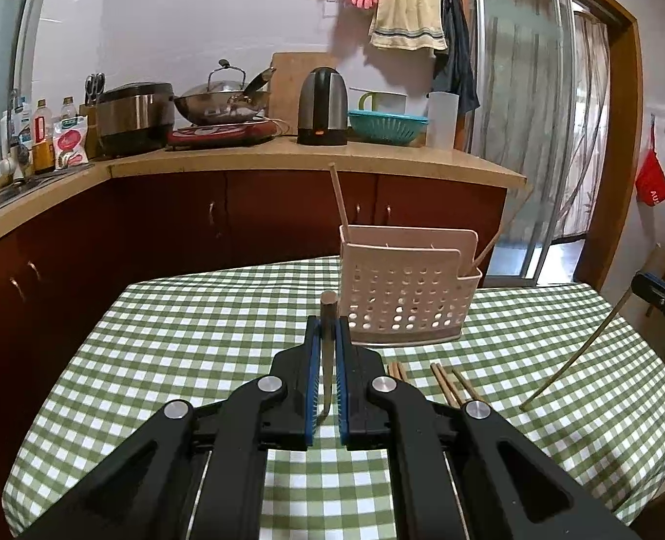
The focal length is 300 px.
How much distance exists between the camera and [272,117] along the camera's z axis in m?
1.026

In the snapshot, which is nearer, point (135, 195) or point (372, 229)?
point (372, 229)

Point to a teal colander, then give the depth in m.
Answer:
(387, 125), 0.858 m

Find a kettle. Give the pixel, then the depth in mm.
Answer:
[322,106], 706 mm

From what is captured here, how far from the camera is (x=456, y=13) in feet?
2.544

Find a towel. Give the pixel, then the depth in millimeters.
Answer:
(407, 13), 795 millimeters

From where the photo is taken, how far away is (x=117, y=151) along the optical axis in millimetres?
689

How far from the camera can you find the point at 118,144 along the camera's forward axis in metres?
0.677

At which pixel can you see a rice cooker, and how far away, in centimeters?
[134, 116], 66.5 centimeters

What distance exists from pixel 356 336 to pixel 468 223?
0.517m

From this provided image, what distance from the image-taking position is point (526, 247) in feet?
5.133

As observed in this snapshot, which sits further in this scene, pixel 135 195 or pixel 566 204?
pixel 566 204

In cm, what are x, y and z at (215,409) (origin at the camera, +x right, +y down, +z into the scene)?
(-3.1, 3.7, 6.9)

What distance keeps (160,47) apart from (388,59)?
38.98 inches

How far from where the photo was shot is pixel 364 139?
3.096ft

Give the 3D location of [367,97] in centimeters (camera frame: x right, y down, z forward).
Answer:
(11.8, -57.6, 88.3)

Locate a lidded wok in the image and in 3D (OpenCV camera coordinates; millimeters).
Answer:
(224, 103), at (-308, -469, 721)

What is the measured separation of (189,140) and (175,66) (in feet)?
2.039

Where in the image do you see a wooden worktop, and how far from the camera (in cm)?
(309,159), 62.9 cm

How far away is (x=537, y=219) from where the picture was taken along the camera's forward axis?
4.811 ft

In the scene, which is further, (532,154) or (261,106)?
(532,154)

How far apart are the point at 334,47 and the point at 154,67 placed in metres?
0.798

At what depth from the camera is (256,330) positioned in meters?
0.401
